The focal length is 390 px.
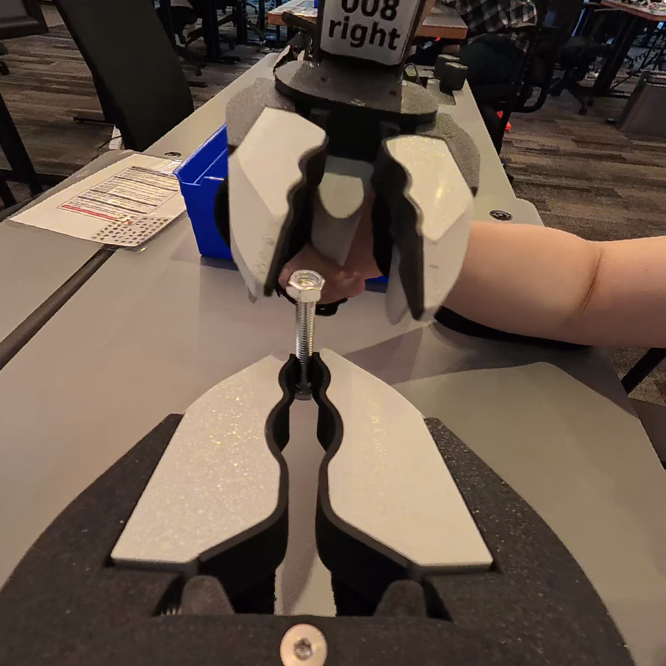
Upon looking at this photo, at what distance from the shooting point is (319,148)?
148 millimetres

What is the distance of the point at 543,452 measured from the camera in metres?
0.327

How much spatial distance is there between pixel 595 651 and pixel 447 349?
1.215ft

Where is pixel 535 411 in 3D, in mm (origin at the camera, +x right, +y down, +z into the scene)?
(182, 74, 360)

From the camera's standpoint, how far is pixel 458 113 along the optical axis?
3.943ft

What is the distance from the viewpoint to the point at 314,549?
0.805 feet

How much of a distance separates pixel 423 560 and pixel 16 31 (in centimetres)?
101.3

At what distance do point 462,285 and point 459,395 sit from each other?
0.100 m

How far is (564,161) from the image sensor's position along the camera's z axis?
10.214 ft

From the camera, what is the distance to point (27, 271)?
0.442m

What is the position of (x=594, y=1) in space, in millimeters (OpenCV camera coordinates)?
(2474, -3116, 4327)

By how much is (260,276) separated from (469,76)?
2.267 meters

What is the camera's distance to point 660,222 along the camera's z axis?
245.0cm

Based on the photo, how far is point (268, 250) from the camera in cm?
10.9

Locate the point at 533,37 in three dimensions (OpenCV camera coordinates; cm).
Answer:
(75.8, -111.3, 170.3)

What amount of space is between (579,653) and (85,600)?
0.071 meters

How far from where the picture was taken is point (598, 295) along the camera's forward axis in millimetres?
364
